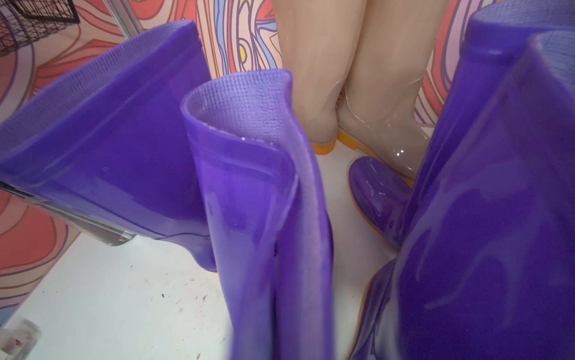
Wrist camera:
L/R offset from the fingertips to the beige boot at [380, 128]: right 177 mm
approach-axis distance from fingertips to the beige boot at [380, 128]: 291 mm
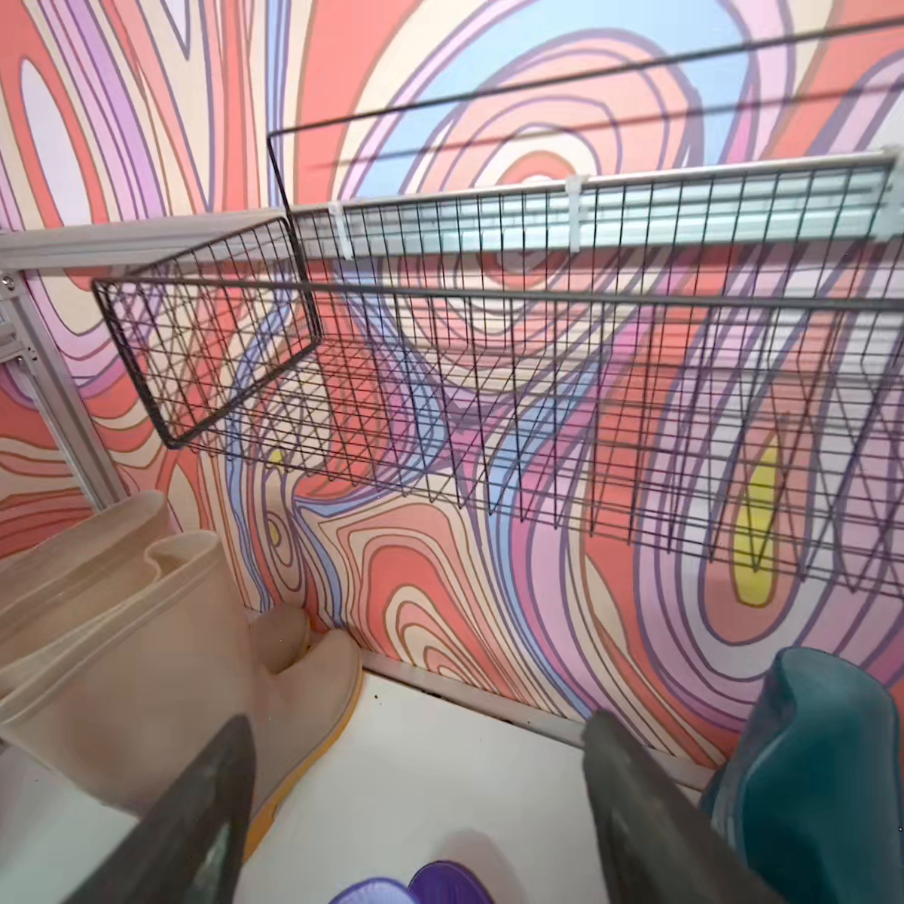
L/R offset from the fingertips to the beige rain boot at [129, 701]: left 199 mm
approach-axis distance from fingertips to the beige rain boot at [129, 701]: 169 mm
